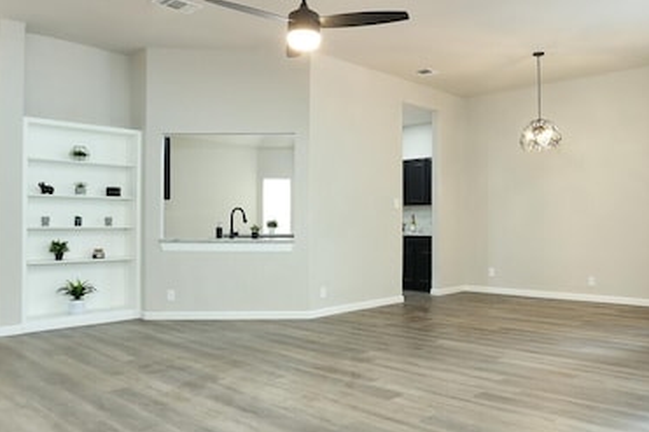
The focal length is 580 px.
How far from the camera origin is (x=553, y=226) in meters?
7.83

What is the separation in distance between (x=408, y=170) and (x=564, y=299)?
9.85 ft

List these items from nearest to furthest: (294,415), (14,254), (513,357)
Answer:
1. (294,415)
2. (513,357)
3. (14,254)

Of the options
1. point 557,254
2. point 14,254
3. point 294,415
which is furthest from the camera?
point 557,254

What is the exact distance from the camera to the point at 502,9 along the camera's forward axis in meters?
5.08

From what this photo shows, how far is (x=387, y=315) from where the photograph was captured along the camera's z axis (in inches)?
252

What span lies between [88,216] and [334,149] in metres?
2.77

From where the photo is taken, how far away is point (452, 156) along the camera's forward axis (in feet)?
27.6

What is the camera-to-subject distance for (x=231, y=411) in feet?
10.7

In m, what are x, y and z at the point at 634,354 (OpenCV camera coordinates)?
(2.48, 1.10, 4.44)

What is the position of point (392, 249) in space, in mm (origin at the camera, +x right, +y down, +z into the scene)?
(887, 428, 7354)

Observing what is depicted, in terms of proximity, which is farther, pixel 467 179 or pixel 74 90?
pixel 467 179

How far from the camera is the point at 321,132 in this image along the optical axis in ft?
21.1

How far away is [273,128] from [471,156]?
367cm

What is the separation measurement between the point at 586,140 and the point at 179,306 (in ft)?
18.3

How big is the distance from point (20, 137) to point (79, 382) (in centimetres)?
288

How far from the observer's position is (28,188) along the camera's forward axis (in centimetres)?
591

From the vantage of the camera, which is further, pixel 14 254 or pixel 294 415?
pixel 14 254

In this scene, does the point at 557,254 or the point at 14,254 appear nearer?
the point at 14,254

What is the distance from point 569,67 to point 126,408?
627 cm

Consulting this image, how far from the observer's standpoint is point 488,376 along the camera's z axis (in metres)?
3.86

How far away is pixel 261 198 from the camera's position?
645 cm

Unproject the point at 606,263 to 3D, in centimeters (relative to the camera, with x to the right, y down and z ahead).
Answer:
(370, 62, 732)
